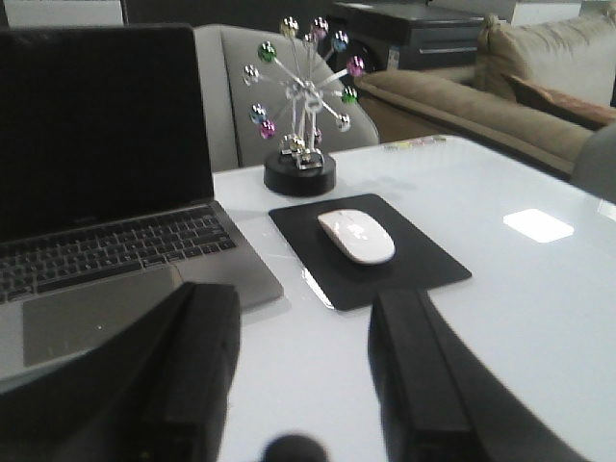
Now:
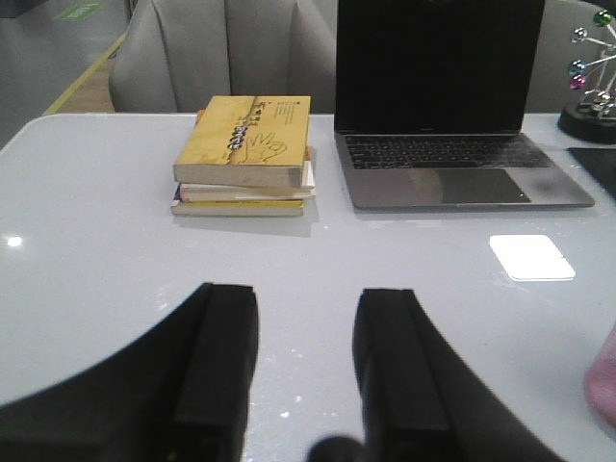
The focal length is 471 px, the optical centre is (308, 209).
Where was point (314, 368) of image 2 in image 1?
out of view
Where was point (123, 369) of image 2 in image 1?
on the gripper
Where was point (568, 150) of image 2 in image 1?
[269, 214]
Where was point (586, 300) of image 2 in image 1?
out of view
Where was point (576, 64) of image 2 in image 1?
[256, 109]
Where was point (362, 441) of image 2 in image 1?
out of view
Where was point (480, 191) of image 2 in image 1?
[131, 313]
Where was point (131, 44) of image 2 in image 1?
out of view
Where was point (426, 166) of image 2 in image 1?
[61, 285]
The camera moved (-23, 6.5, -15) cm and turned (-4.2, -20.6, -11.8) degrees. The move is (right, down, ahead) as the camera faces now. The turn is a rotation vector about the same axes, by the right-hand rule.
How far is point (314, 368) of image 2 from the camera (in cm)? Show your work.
In image 1: out of view, so can't triangulate
Estimated depth ≈ 38.3 cm
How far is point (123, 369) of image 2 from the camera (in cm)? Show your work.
In image 1: it moves with the camera, so can't triangulate
Estimated depth ≈ 7.8 cm
